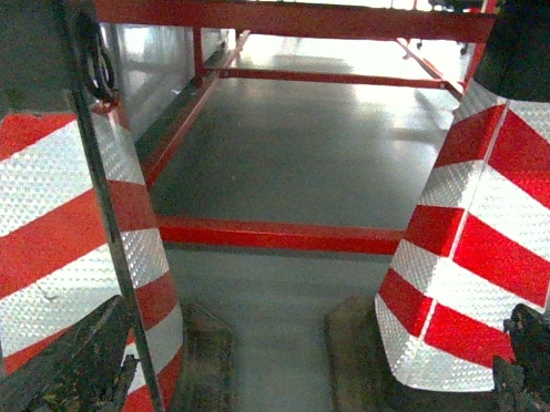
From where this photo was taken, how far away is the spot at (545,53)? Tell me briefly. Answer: 46.0 centimetres.
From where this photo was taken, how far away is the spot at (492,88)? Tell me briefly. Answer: 49.7 centimetres.
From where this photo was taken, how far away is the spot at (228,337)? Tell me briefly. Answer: 77.2 centimetres.
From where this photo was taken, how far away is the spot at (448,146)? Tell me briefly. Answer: 59.4 centimetres.
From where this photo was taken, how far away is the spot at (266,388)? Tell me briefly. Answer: 74.4 centimetres.
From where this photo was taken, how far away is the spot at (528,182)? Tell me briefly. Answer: 51.1 centimetres.
